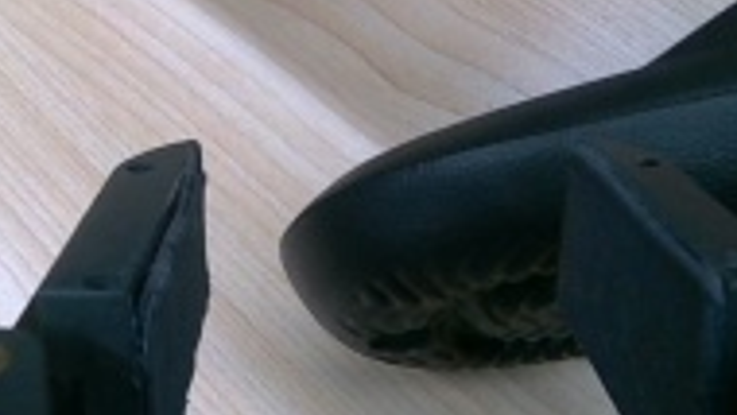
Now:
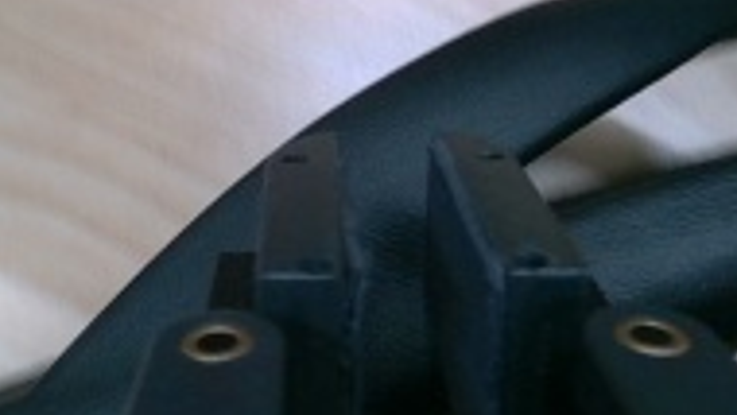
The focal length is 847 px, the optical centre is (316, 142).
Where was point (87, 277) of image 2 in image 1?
hidden
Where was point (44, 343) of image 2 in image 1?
hidden
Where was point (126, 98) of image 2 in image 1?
[571, 36]
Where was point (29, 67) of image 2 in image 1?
out of view
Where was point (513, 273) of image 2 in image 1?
on the gripper
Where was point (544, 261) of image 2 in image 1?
on the gripper
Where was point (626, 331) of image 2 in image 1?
on the gripper
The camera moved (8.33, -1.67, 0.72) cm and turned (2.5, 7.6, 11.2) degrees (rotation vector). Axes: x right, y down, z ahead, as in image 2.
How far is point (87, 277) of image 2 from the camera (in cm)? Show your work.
Match in image 1: hidden, so can't triangulate
Depth ≈ 21.2 cm
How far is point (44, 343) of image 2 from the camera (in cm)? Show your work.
Match in image 1: hidden, so can't triangulate
Depth ≈ 20.6 cm
